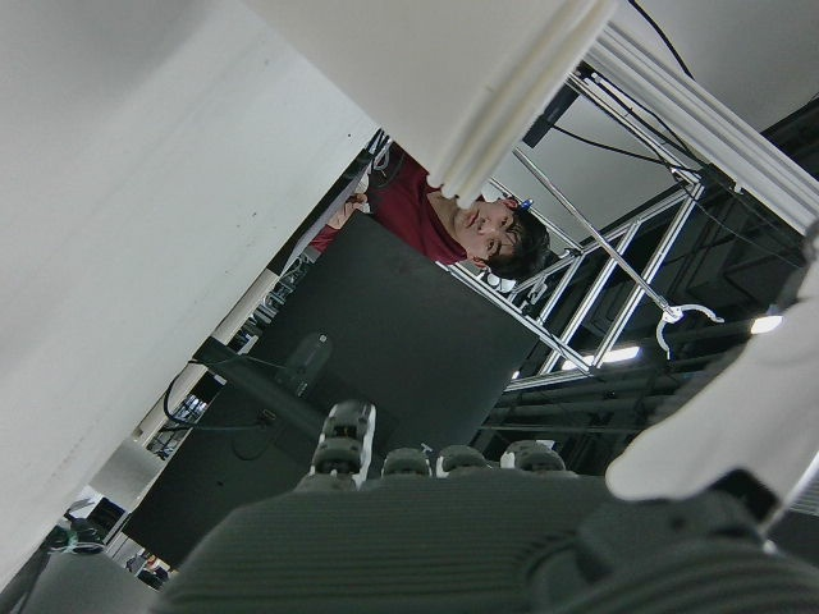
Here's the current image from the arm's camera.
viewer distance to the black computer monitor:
31.8 in
